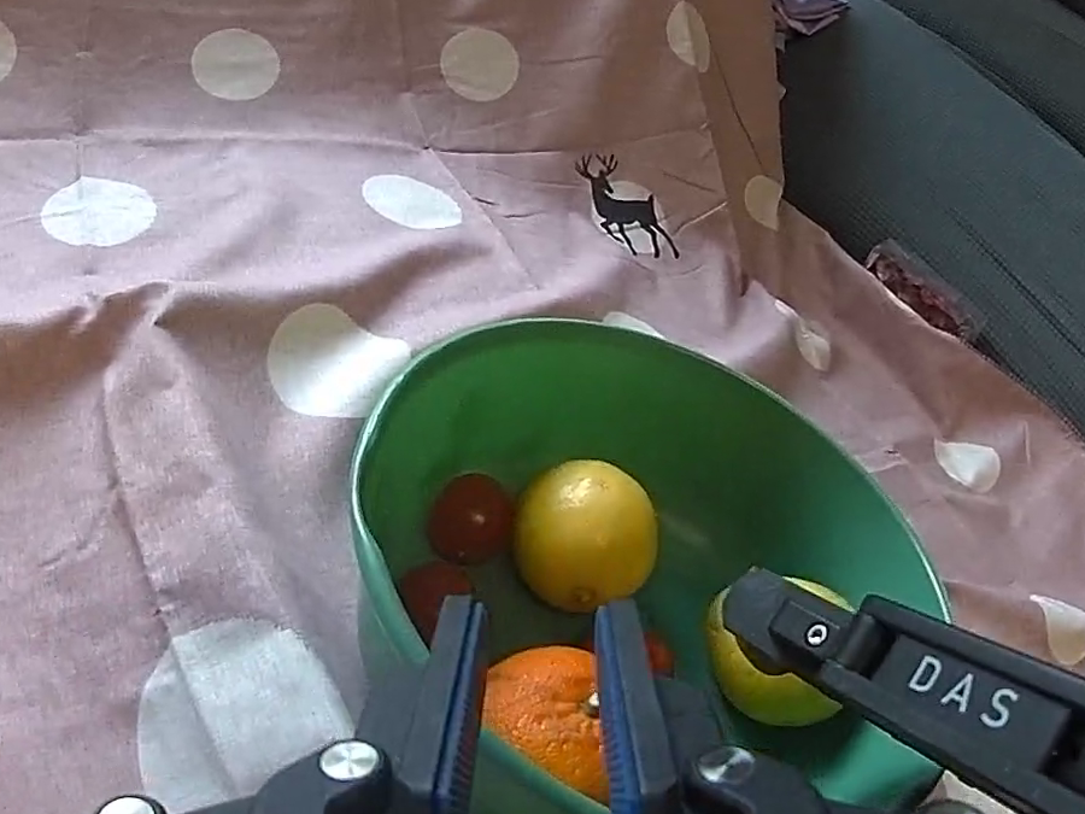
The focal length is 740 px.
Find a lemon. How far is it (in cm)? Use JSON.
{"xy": [587, 521], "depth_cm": 24.7}
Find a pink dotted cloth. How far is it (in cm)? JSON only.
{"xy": [31, 200], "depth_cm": 31.4}
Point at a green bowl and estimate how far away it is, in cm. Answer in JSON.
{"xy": [748, 482], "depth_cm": 30.2}
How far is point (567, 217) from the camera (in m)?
0.550
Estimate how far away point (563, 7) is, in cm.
56.2
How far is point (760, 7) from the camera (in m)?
0.614
